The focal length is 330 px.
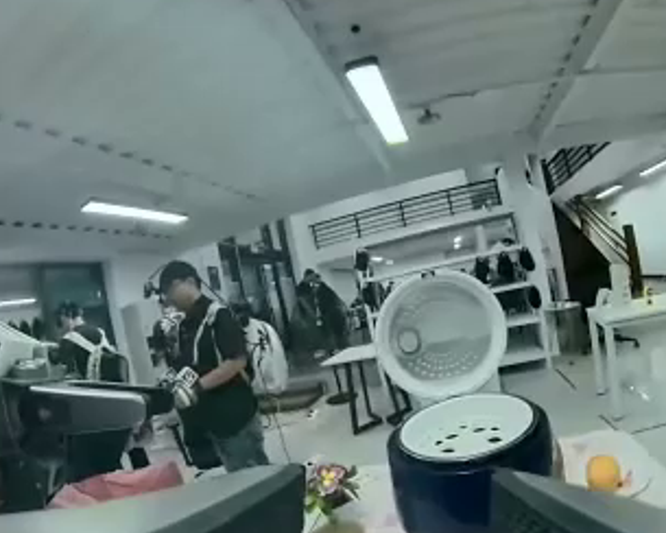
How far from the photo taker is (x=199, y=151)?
3.098m

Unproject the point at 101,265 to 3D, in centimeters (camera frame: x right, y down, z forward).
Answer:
(-330.5, -9.0, 443.8)

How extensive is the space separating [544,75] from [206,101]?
276.0 cm

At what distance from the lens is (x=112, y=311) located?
4303 mm

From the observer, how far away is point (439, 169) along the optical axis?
12.966ft

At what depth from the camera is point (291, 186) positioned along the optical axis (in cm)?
431.0

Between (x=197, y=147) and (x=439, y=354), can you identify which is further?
(x=197, y=147)

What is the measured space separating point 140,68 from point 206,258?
11.282ft

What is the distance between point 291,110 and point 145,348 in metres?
3.475

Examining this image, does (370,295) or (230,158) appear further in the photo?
(370,295)

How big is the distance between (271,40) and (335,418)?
3.309 metres

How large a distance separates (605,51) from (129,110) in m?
3.666

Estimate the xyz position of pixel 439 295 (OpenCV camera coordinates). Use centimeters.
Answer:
(21.7, 5.8, 64.8)

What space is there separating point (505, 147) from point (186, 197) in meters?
3.891

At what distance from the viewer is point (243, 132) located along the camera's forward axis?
2931mm

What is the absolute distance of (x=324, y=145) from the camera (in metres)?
3.420

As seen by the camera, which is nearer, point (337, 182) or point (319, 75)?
point (319, 75)

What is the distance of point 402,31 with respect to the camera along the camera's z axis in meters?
1.981

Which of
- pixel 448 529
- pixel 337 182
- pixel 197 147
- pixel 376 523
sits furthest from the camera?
pixel 337 182

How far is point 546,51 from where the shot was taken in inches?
83.70

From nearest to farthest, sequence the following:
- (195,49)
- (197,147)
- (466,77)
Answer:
(195,49), (466,77), (197,147)

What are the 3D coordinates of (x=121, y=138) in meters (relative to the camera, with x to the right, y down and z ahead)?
(-1.746, -1.059, 2.540)

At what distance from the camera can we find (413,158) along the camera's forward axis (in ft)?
13.289
